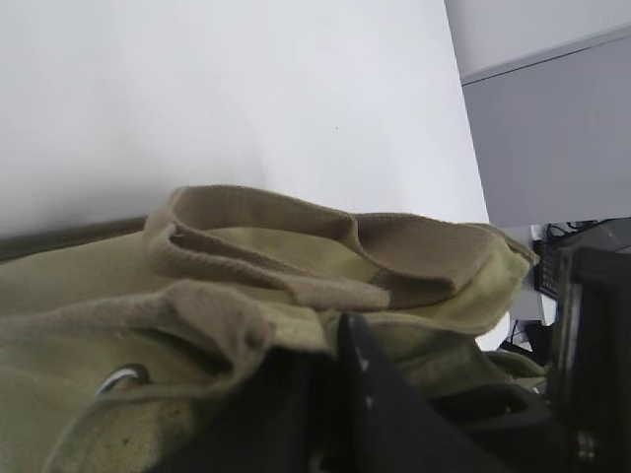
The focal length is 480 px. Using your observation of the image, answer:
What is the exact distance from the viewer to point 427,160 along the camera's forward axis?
0.549 metres

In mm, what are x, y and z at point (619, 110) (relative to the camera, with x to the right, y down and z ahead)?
(703, -253, 1132)

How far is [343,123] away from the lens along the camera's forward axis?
16.34 inches

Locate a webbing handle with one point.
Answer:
(297, 211)

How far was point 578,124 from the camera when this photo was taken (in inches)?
46.76

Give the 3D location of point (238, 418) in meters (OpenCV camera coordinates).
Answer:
(-0.012, 0.030, 0.074)

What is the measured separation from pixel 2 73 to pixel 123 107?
0.056 meters

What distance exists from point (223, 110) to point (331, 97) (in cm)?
12.7

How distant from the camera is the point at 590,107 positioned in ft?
3.835

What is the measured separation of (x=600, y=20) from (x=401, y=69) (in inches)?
13.28

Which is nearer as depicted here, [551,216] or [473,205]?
[473,205]

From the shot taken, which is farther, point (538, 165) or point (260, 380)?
point (538, 165)

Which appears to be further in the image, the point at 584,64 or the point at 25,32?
the point at 584,64

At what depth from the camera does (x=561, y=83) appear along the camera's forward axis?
121.1cm

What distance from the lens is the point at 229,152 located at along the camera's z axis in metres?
0.303

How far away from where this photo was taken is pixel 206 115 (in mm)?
292

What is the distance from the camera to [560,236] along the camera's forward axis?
1.460 meters

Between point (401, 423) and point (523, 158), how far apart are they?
1328 millimetres
